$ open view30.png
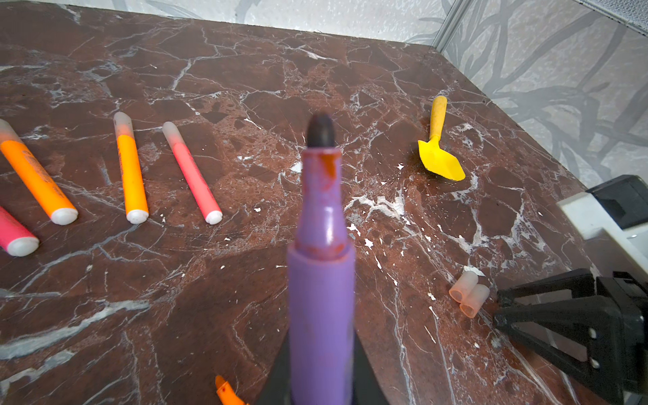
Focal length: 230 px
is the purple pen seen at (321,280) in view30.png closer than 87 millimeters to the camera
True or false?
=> true
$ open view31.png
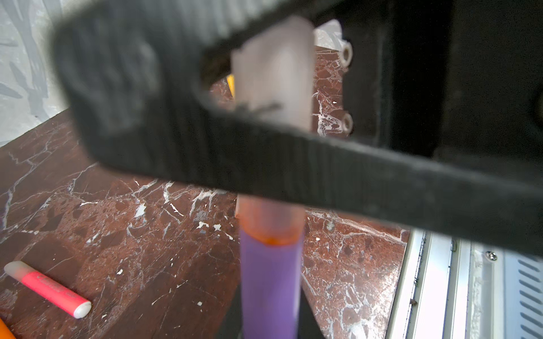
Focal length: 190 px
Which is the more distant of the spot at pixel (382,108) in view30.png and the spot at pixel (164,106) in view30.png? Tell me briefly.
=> I'd go with the spot at pixel (382,108) in view30.png.
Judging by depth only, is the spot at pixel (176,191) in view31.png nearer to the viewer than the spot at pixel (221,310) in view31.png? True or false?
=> false
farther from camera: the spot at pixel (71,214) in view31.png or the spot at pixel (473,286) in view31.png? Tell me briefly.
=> It's the spot at pixel (71,214) in view31.png.
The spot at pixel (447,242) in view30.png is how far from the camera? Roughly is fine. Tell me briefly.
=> I'd say 284 millimeters.
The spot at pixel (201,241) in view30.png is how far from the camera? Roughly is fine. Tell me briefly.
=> Close to 212 millimeters.
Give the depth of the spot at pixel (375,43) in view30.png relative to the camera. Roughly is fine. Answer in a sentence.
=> The spot at pixel (375,43) in view30.png sits about 583 millimeters away.
